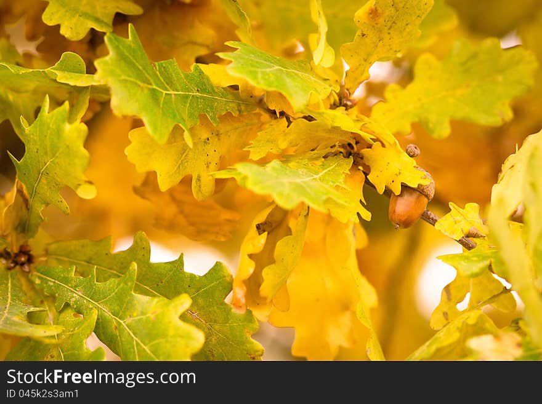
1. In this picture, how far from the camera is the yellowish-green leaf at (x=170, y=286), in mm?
About 414 millimetres
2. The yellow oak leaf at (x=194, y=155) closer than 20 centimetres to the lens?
No
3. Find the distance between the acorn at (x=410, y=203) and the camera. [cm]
About 40.7 centimetres
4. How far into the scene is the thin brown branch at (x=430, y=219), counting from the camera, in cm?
About 42.0 centimetres
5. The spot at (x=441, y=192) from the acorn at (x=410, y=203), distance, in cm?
About 17.9 centimetres
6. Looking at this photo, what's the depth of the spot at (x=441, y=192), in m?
About 0.580 metres
